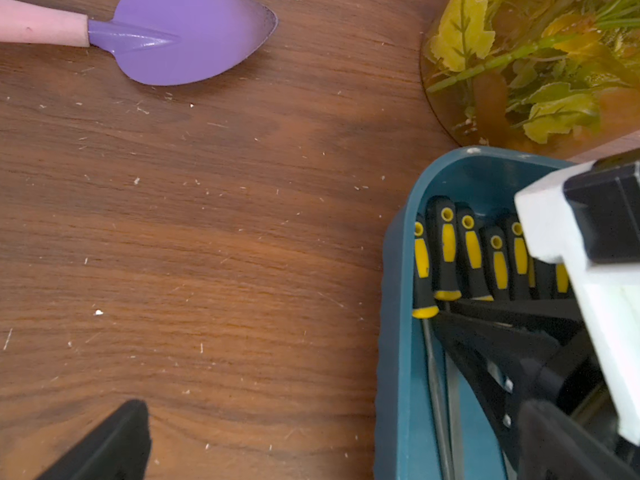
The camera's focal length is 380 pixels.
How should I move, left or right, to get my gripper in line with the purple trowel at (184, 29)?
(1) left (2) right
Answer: 1
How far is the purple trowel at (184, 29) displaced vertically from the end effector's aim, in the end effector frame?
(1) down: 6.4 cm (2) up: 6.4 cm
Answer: 2
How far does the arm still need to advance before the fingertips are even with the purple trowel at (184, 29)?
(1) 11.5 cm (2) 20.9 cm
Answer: 2
